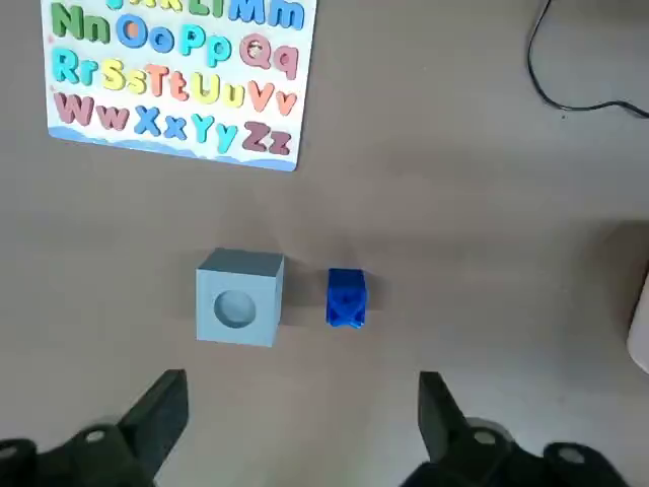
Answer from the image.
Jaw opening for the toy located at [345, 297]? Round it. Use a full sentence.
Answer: The breadth of the toy located at [345, 297] is about 5 cm.
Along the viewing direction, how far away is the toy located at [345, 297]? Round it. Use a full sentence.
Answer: Along the camera's viewing axis, the toy located at [345, 297] is 45 cm out.
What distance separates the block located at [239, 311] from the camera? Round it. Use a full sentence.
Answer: The block located at [239, 311] is at a depth of 47 cm.
